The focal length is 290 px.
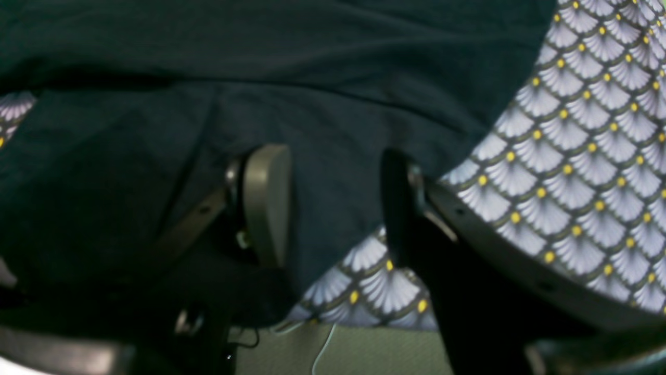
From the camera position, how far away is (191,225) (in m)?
0.074

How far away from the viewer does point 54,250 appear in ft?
0.469

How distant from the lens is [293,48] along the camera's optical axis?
0.181 meters

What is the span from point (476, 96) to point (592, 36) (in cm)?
12.0

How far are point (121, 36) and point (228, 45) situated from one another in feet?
0.203

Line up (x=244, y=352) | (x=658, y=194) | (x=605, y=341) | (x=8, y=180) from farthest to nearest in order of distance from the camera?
(x=244, y=352) → (x=658, y=194) → (x=8, y=180) → (x=605, y=341)

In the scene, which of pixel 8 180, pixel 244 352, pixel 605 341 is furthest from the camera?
pixel 244 352

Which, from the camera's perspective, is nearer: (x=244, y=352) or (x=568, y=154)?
(x=568, y=154)

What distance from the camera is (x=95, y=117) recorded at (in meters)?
0.159

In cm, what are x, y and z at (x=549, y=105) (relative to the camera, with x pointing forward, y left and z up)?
(19.8, -15.0, 5.8)

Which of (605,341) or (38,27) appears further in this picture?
(38,27)

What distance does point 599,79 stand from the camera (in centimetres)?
20.6

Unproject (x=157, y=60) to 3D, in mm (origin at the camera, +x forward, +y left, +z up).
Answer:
(168, 105, 76)

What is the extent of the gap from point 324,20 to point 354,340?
837mm

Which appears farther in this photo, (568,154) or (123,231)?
(568,154)

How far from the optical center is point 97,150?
0.510ft

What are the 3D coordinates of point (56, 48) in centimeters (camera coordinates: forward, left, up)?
(16.0, 15.9, 8.0)

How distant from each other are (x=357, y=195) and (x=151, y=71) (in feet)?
0.460

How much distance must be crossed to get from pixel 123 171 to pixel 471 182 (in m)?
0.204

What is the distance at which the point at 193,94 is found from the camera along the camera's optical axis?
168mm

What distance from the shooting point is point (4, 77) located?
157 mm

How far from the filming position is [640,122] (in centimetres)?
20.1

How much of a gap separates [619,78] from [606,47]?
0.026 m
